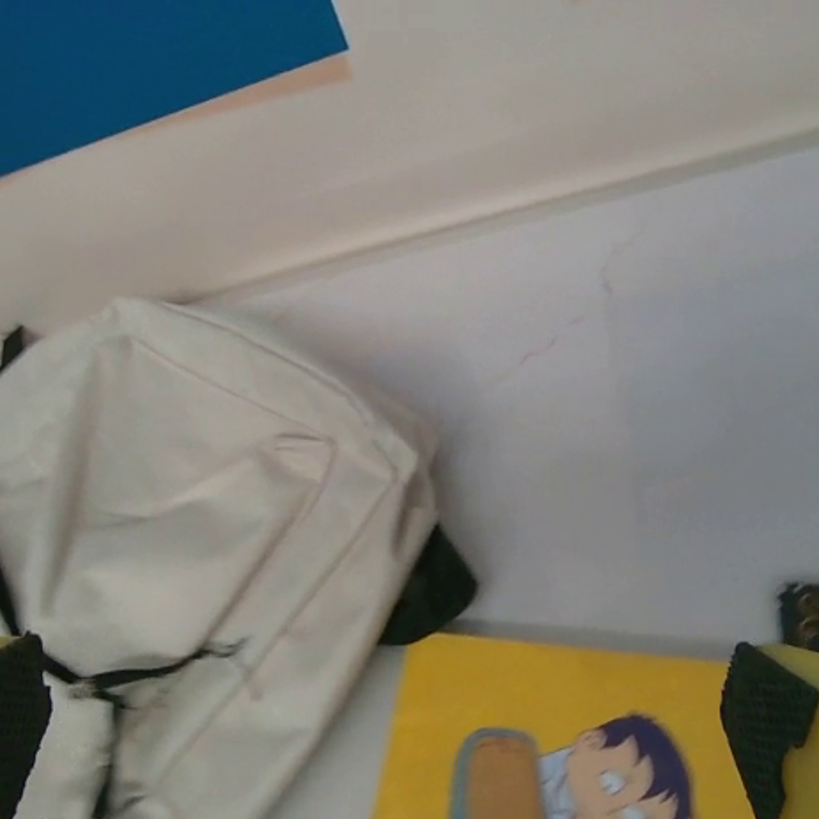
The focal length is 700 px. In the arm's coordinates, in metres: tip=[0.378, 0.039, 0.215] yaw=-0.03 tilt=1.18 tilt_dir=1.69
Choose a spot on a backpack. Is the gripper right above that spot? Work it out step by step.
Backpack: pixel (167, 532)
Going straight down, the gripper lands: below the image
Offset right in the image: about -0.167 m
Offset up in the image: about 0.141 m
Image right, in the arm's axes = (cos(yaw), sin(yaw)) = (cos(-0.03), sin(-0.03)) = (1.000, -0.030)
Image up, in the arm's axes = (-sin(yaw), cos(yaw)) = (0.030, 1.000)
Move = offset right * image right + offset up * image up = -0.167 * (1.000, -0.030) + 0.141 * (0.030, 1.000) = (-0.163, 0.146) m
Target = tip + move = (0.378, 0.039) + (-0.163, 0.146) = (0.215, 0.185) m
Distance to move = sqrt((-0.163)^2 + 0.146^2) = 0.219 m
Lined up (within 0.02 m)? 0.219 >= 0.02, so no
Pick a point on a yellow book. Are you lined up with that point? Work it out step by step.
Yellow book: pixel (573, 745)
Going straight down, the gripper lands: below the image
Offset right in the image: about 0.008 m
Offset up in the image: about 0.036 m
Image right, in the arm's axes = (cos(yaw), sin(yaw)) = (cos(-0.03), sin(-0.03)) = (1.000, -0.030)
Image up, in the arm's axes = (-sin(yaw), cos(yaw)) = (0.030, 1.000)
Move = offset right * image right + offset up * image up = 0.008 * (1.000, -0.030) + 0.036 * (0.030, 1.000) = (0.009, 0.036) m
Target = tip + move = (0.378, 0.039) + (0.009, 0.036) = (0.387, 0.075) m
Distance to move = sqrt(0.009^2 + 0.036^2) = 0.037 m
Lined up (within 0.02 m)? 0.037 >= 0.02, so no
